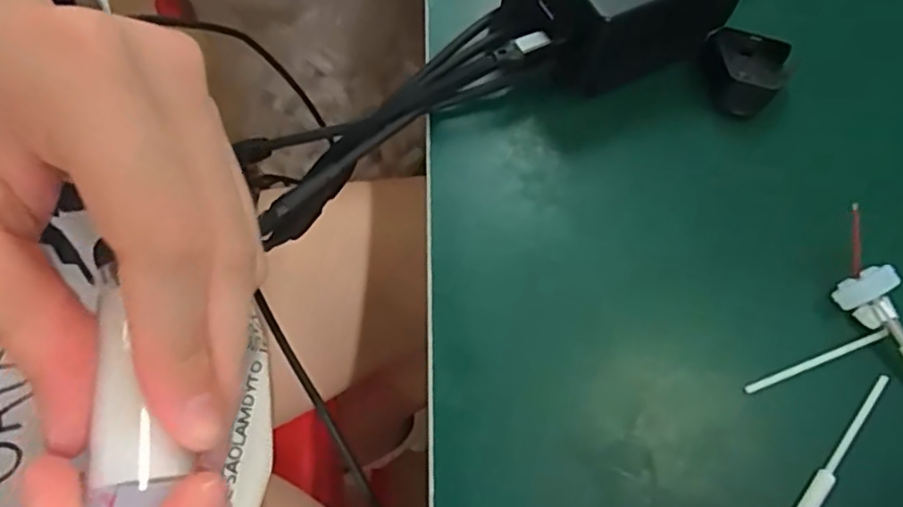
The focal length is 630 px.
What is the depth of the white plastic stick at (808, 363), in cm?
22.3
